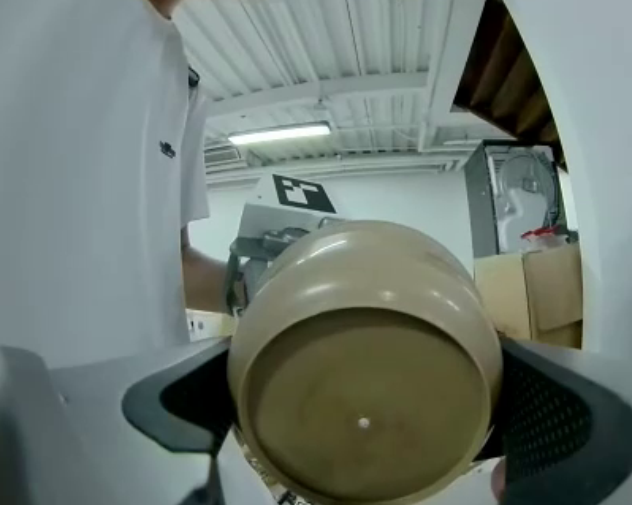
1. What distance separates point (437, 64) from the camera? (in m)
1.324 m.
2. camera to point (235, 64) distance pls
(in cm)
185.8 cm.
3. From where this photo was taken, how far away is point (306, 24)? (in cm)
136.1 cm.
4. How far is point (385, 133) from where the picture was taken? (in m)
2.854 m.
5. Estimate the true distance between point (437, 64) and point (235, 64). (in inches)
70.6 in.
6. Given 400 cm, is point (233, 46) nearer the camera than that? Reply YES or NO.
YES.
